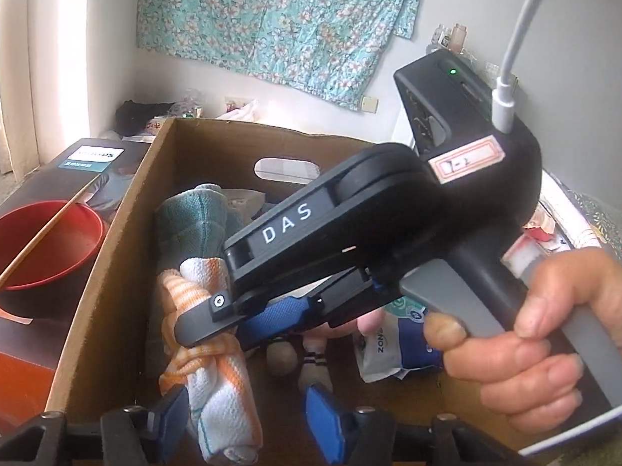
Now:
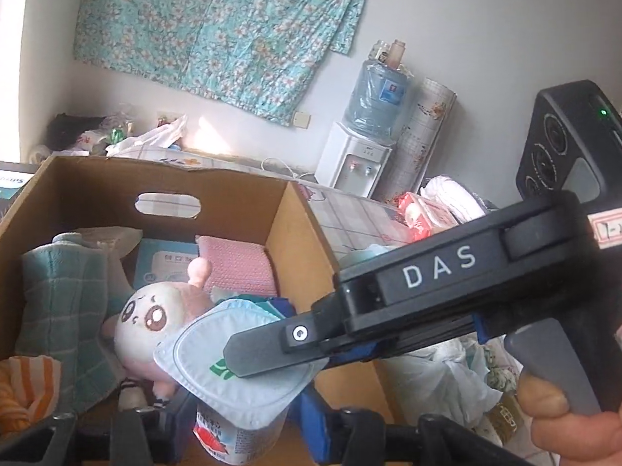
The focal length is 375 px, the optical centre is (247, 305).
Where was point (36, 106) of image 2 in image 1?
[104, 93]
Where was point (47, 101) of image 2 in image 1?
[113, 89]
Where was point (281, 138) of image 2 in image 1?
[350, 123]
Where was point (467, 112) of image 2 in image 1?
[528, 95]
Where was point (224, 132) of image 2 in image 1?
[294, 116]
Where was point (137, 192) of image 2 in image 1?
[257, 157]
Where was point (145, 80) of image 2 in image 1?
[212, 66]
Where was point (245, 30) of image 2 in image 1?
[309, 16]
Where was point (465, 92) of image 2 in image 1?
[526, 76]
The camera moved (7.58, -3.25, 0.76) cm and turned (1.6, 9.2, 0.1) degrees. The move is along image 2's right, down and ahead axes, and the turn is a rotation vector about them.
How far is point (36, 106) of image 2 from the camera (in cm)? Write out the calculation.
Match in image 1: (104, 93)
Lens distortion: too large to triangulate
Estimated depth ≈ 135.1 cm
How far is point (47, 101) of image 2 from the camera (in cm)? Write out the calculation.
Match in image 1: (113, 89)
Lens distortion: too large to triangulate
Estimated depth ≈ 144.4 cm
